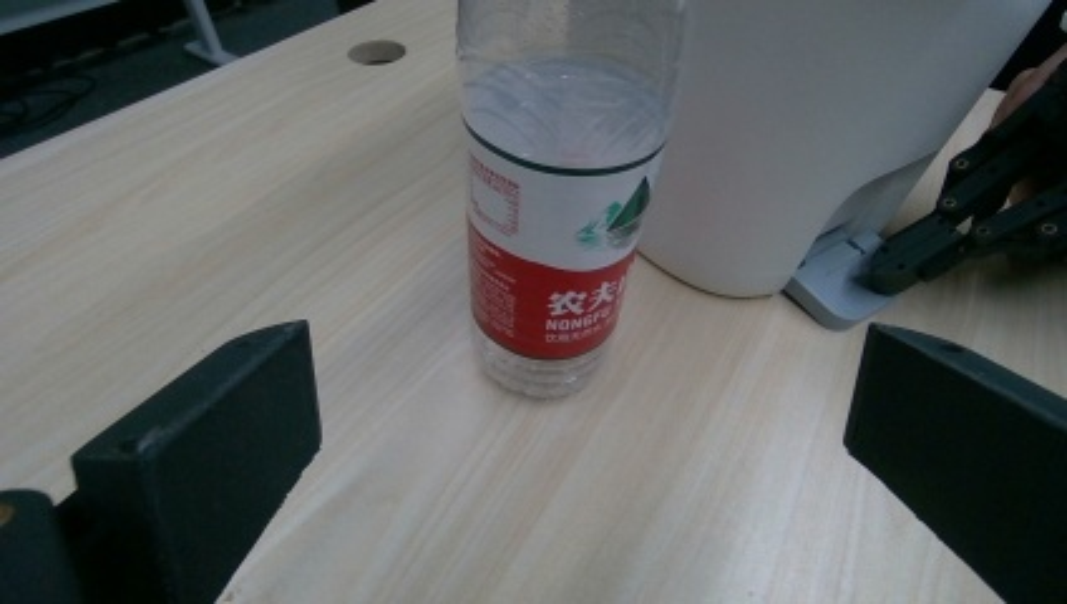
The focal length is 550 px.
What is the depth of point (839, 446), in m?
0.23
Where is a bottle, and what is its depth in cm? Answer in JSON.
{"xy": [567, 64], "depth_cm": 13.0}
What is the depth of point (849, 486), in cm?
22.0
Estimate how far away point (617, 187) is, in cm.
15.4
